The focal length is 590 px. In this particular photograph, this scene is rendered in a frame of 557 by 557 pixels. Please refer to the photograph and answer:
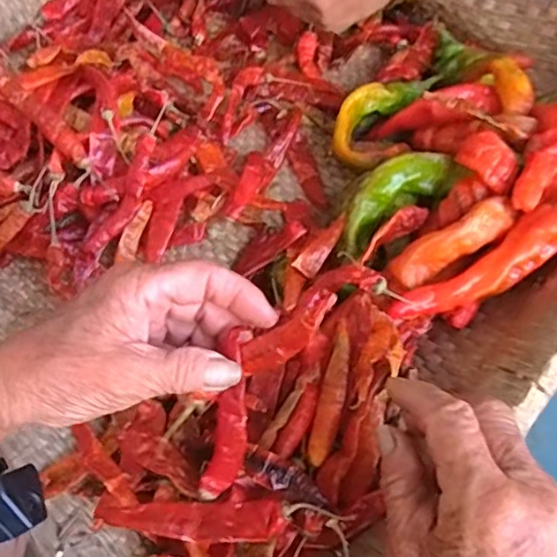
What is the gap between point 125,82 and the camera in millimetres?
462

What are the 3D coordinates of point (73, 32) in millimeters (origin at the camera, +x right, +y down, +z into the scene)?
(-193, -223, 546)

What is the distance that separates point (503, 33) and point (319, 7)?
0.22 m

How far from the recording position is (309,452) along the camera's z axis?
33.3cm

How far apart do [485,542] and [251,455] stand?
5.36 inches

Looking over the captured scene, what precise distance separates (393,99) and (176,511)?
360 millimetres

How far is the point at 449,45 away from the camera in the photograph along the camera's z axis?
567mm

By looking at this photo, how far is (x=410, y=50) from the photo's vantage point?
573mm

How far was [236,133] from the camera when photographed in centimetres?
51.5

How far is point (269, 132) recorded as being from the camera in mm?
514

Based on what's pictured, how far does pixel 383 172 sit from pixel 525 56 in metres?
0.26

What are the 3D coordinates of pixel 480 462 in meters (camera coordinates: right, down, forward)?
(0.074, 0.071, 0.230)

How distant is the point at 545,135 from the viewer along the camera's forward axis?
1.381 ft

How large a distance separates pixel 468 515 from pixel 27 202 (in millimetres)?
351

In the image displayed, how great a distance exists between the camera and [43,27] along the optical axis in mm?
535

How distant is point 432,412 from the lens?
9.77 inches

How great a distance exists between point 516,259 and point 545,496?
17.6 centimetres

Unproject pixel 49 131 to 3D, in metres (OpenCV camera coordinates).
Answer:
(-0.166, -0.103, 0.416)
